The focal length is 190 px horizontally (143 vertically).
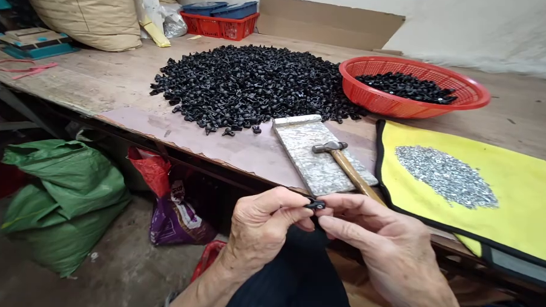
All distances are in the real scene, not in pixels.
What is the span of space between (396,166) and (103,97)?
0.68 m

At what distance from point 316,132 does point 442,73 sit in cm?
43.8

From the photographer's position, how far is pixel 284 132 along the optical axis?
395 mm

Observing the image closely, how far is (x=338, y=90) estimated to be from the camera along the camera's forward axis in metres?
0.53

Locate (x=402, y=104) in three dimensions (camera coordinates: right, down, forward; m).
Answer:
(0.253, -0.134, 0.413)

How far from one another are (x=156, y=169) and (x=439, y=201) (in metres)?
0.57

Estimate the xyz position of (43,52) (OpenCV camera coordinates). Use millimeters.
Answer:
(-783, -450, 471)

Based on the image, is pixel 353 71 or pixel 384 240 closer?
pixel 384 240

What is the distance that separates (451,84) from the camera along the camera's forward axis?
0.54 metres

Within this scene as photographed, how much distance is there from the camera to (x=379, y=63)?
0.57 m

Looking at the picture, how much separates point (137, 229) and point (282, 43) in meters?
1.32

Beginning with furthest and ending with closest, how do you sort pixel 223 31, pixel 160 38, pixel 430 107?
1. pixel 223 31
2. pixel 160 38
3. pixel 430 107

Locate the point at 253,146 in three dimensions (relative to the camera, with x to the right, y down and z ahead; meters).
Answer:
(-0.039, -0.019, 0.376)

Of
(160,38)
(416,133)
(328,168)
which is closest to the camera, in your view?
(328,168)

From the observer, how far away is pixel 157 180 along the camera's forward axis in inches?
19.62

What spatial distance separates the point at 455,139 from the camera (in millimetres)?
483

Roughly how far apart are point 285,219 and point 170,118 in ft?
1.16

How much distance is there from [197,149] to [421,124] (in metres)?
0.54

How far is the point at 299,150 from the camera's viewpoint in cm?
36.9

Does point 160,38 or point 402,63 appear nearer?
point 402,63

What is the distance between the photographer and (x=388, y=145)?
0.43m

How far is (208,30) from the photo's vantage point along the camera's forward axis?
0.74 m
